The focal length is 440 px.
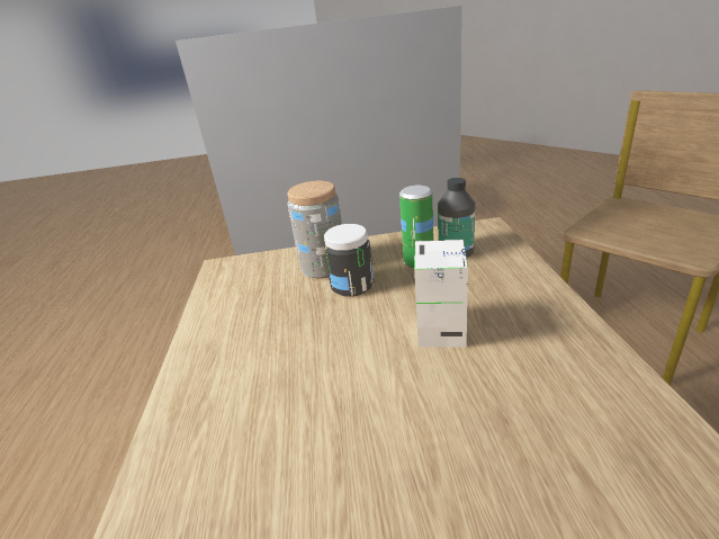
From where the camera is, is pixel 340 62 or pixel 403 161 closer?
pixel 340 62

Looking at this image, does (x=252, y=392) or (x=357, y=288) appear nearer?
(x=252, y=392)

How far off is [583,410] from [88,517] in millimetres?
1438

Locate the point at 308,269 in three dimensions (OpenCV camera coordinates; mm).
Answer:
(-87, 0, 760)

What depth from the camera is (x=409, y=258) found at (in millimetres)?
757

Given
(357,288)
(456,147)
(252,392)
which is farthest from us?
(456,147)

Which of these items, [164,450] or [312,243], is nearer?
[164,450]

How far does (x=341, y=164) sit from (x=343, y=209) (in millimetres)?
122

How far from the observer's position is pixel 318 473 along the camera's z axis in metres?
0.442

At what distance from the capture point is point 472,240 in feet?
2.524

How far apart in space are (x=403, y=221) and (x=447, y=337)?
23.3cm

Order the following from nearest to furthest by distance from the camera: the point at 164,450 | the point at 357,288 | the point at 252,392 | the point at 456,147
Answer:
the point at 164,450, the point at 252,392, the point at 357,288, the point at 456,147

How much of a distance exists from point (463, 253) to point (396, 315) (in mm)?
157

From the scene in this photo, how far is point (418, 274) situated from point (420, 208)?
0.203 meters

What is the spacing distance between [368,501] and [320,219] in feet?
1.395

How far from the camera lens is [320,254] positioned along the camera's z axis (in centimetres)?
74.0

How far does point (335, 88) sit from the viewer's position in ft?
3.373

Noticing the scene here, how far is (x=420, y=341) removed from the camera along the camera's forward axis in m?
0.583

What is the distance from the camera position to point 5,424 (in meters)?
1.653

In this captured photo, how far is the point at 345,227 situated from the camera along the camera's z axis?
2.300 ft

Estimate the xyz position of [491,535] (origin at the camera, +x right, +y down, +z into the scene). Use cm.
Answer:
(11.1, 22.4, 37.5)

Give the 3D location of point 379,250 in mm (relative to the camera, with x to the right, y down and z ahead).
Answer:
(38, -36, 836)

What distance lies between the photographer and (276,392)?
0.545 m
